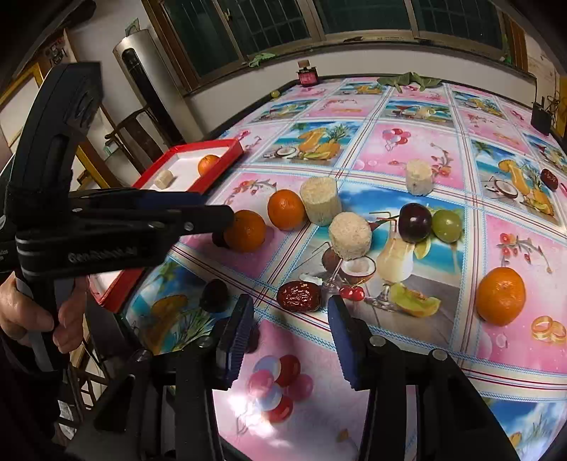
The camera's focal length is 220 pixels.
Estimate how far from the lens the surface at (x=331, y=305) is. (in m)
0.112 meters.

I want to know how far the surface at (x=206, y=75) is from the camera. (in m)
1.470 meters.

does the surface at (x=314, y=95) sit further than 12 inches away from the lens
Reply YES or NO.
YES.

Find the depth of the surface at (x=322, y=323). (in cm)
13.3 centimeters.

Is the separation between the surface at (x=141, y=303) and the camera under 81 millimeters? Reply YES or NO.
NO.

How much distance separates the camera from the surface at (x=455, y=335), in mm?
98 millimeters.

